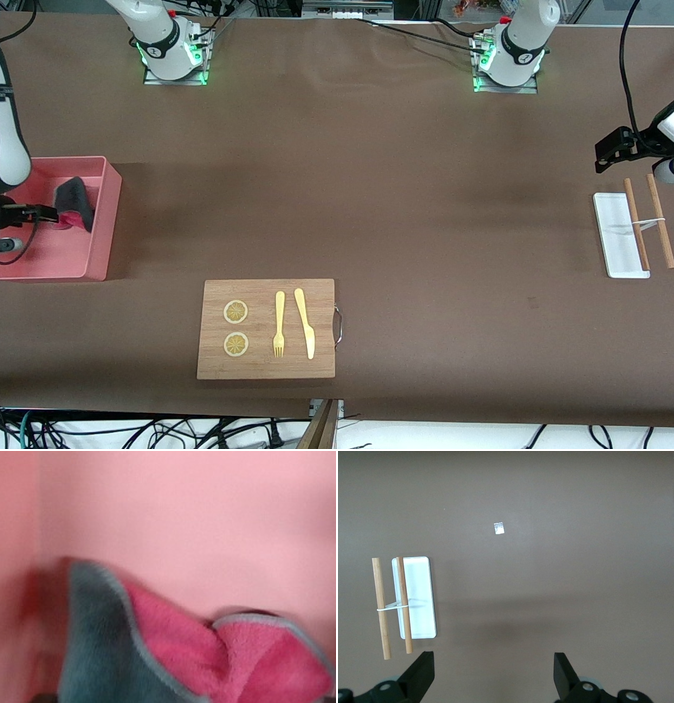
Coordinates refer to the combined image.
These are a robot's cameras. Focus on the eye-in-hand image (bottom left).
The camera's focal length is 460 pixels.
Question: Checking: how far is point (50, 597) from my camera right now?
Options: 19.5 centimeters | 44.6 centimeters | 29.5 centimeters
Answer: 29.5 centimeters

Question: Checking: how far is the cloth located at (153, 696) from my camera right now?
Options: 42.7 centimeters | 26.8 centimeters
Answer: 26.8 centimeters

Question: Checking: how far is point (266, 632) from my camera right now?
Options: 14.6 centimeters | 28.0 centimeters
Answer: 28.0 centimeters

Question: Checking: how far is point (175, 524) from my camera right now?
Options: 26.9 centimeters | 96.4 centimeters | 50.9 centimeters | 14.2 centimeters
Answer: 26.9 centimeters

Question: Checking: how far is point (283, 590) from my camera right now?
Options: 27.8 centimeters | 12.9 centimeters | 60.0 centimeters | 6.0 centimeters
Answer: 27.8 centimeters

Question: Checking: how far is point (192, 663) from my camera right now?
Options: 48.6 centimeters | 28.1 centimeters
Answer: 28.1 centimeters

